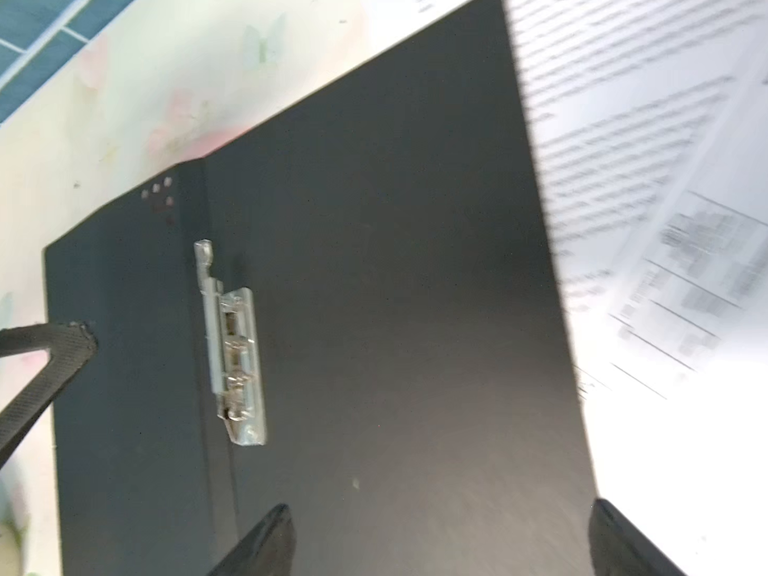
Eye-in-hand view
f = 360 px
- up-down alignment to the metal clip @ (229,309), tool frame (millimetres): 20 down
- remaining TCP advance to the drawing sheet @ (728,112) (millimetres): 104
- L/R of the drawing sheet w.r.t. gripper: right
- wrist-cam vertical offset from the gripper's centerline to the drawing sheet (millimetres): 92 up
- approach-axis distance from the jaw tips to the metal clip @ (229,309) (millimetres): 163
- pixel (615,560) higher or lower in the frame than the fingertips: lower
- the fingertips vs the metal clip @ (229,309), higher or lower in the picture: lower
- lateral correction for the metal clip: left
